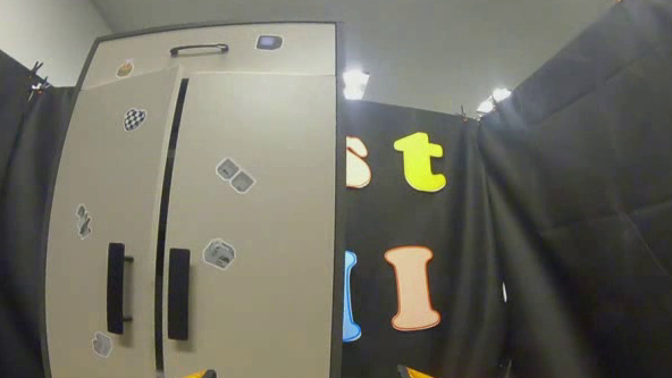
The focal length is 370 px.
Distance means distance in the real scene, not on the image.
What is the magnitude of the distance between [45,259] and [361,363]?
36.72 inches

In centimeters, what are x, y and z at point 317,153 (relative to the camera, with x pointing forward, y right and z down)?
(55.6, -2.8, -6.2)

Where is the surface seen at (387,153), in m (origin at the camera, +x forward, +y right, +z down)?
(1.311, 0.189, -0.147)

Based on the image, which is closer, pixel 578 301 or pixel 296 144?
pixel 296 144

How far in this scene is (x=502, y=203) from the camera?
1.228 m

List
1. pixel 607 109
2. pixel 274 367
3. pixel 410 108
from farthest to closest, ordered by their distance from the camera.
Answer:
pixel 410 108
pixel 607 109
pixel 274 367

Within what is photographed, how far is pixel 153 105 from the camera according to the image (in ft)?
1.913

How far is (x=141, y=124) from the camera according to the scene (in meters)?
0.570

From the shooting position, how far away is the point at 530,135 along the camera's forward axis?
1086 millimetres

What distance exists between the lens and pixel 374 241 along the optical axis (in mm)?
1138

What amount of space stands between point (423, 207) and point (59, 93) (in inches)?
63.46

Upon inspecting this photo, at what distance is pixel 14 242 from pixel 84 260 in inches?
32.87

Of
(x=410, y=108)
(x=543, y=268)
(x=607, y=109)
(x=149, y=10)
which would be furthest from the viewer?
(x=149, y=10)

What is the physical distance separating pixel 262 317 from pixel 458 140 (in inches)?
48.19

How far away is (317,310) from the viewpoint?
488mm

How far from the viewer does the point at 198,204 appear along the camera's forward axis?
1.698ft

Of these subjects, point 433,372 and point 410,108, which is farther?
point 410,108

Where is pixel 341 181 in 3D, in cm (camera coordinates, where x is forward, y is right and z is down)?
(55.0, 0.8, -1.4)

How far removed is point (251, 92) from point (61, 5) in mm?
2602

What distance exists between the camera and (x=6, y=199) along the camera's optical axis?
0.940 m

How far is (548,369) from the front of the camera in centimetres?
82.8

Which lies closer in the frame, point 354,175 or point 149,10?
point 354,175

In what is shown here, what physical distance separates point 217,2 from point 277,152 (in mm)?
2450
